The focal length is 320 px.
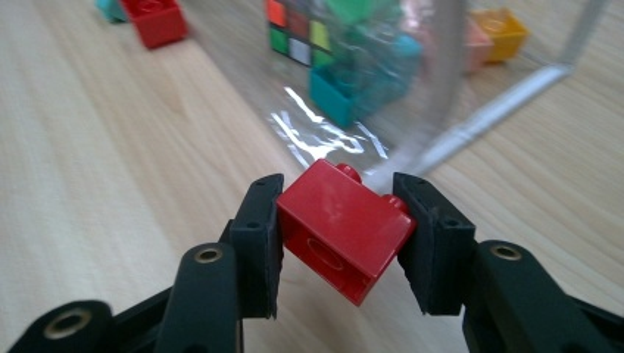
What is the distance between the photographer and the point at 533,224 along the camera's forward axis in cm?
15.1

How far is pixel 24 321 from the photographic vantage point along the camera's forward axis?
0.121 m

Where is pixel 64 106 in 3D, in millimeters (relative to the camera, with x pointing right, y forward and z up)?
(-143, 184, 40)

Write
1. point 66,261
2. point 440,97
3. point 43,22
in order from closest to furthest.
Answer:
point 440,97, point 66,261, point 43,22

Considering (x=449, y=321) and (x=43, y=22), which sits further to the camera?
(x=43, y=22)

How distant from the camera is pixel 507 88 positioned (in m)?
0.206

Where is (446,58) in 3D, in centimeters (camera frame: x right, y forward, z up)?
(3.9, 9.1, 3.4)

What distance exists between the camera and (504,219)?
0.152 m

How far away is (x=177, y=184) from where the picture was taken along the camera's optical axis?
157 mm

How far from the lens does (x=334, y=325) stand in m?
0.123

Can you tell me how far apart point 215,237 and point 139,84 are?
0.389 feet

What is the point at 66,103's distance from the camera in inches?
7.29

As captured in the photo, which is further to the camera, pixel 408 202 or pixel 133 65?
pixel 133 65

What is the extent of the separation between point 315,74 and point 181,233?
105 millimetres

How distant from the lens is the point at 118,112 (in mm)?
183

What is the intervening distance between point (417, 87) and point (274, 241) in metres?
0.163

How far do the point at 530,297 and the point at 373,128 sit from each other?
0.451 ft

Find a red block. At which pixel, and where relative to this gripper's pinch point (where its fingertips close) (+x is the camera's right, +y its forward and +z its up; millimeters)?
(342, 228), offset (-2, -39, -5)
